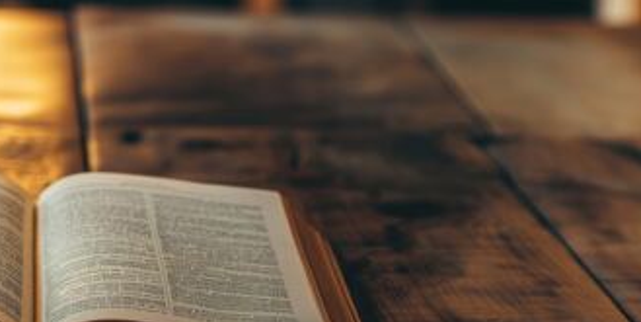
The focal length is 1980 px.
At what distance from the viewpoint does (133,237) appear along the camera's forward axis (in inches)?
47.0

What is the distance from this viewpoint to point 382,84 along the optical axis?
2.00 meters

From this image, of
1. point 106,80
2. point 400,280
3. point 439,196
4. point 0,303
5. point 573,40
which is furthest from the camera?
point 573,40

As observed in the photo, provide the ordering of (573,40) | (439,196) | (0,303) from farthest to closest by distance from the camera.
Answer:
(573,40)
(439,196)
(0,303)

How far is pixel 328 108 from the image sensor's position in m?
1.86

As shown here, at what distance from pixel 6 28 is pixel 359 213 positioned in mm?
924

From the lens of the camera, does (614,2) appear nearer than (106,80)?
No

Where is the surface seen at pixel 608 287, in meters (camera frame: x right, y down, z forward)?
(0.19, 0.08, 1.27)

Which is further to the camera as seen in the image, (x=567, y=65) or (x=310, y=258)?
(x=567, y=65)

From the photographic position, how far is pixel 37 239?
123 cm

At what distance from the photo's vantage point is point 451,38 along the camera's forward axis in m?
2.30

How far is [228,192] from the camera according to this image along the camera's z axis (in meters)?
1.36

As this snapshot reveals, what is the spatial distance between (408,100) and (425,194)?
16.0 inches

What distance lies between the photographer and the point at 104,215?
1.24 meters

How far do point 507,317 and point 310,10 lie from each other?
2431mm

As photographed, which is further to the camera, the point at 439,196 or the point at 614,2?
the point at 614,2

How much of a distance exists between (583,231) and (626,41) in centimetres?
94

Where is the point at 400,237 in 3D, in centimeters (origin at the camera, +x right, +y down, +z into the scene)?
(6, 5, 139)

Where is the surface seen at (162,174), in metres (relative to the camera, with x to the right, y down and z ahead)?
(-0.12, 0.01, 1.55)

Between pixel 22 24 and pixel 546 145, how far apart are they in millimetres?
809

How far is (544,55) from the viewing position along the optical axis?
2.20m

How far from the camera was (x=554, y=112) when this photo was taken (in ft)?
6.20

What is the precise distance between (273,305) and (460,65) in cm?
105
